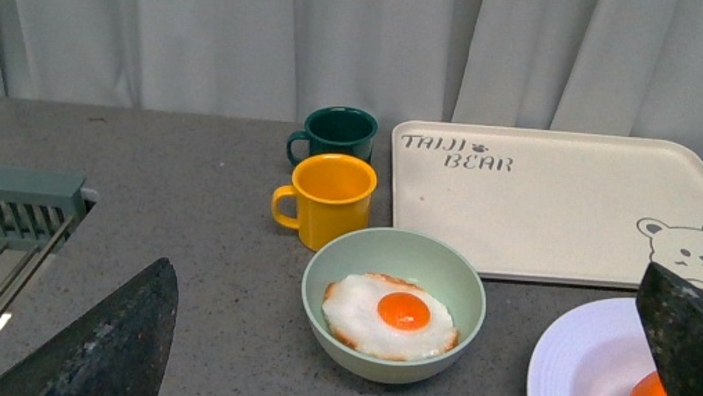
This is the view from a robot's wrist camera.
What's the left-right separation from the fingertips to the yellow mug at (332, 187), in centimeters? left by 3 cm
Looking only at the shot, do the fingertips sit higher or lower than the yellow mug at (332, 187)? lower
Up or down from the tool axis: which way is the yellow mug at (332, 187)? down
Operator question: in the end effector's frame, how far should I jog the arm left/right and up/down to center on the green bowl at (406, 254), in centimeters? right by 4 cm, down by 22 cm
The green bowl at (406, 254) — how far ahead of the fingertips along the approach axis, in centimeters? 29 cm
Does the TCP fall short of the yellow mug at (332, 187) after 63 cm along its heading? no
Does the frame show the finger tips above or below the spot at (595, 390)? above
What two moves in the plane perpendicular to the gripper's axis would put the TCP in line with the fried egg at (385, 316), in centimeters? right by 2 cm, down by 24 cm
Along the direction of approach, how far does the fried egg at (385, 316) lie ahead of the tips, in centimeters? 24 cm
